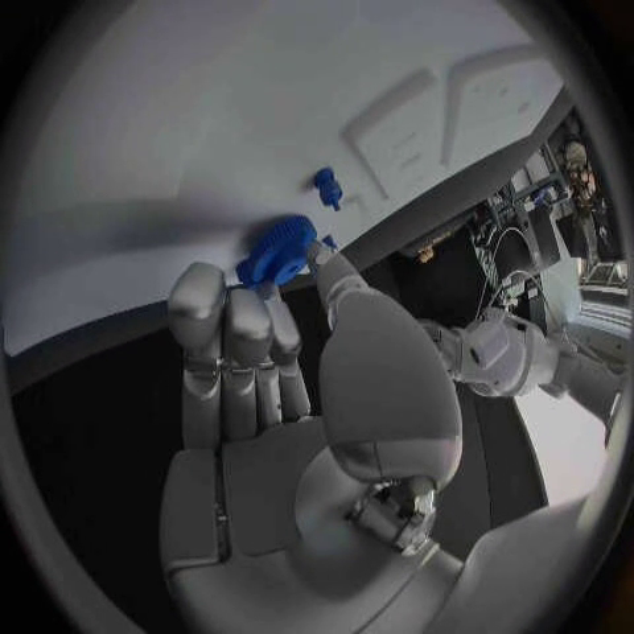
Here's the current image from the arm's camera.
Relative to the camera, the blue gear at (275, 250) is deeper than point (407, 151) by 0.04 meters.
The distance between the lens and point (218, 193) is 0.07 meters.
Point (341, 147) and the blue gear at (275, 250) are 0.07 meters apart.
